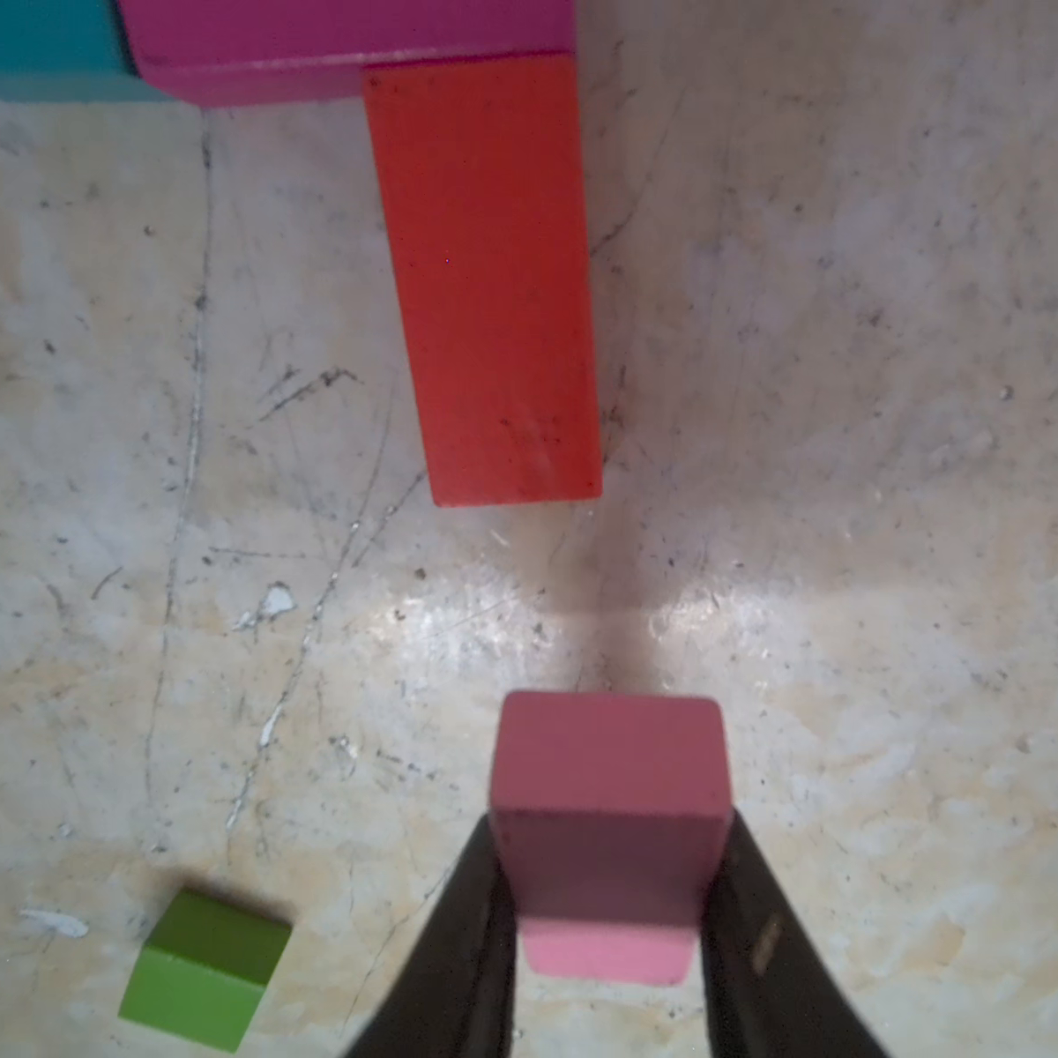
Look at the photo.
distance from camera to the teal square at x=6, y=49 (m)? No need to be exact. Somewhere near 0.08 m.
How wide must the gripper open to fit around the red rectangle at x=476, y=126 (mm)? About 31 mm across.
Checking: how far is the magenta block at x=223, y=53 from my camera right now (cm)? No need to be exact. Estimated at 8 cm.
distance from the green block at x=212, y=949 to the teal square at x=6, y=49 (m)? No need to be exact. ~0.17 m
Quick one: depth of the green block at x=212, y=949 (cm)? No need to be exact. Maybe 15 cm.
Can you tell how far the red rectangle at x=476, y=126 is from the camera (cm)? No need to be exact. 9 cm from the camera.
